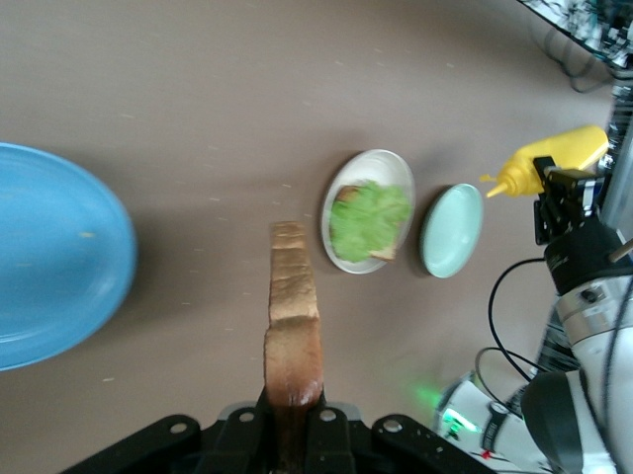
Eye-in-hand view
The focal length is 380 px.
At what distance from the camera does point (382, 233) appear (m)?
0.597 metres.
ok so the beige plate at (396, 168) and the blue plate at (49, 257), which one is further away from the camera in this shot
The beige plate.
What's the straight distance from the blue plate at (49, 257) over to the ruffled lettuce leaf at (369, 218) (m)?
0.402 metres.
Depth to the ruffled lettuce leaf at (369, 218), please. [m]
0.584 metres.
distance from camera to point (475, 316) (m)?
1.041 metres.
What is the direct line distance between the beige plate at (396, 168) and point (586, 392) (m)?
0.396 metres.
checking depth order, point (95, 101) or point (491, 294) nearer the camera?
Point (95, 101).
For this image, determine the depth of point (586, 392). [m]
0.453 metres.
